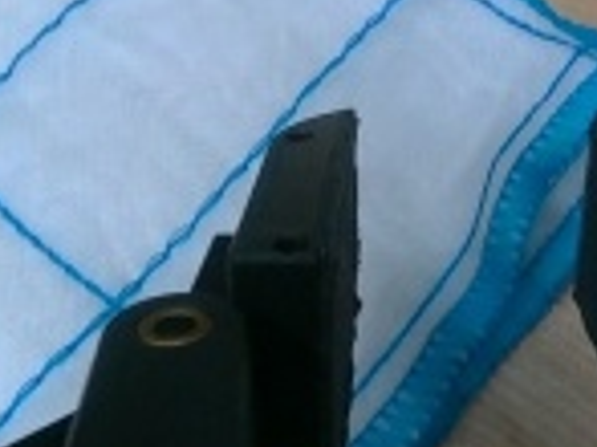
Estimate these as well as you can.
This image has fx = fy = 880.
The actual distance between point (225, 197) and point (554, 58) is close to 64 millimeters.
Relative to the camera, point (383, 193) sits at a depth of 150 millimeters.
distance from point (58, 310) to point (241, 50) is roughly 56 millimeters
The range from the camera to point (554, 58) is 155 millimeters.
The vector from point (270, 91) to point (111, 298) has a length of 46 millimeters.
